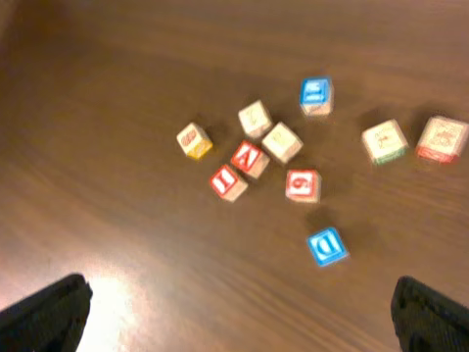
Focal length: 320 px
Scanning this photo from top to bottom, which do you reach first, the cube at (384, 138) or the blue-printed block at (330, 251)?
the cube
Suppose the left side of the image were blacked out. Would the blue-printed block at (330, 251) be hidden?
no
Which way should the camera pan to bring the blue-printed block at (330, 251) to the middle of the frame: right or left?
right
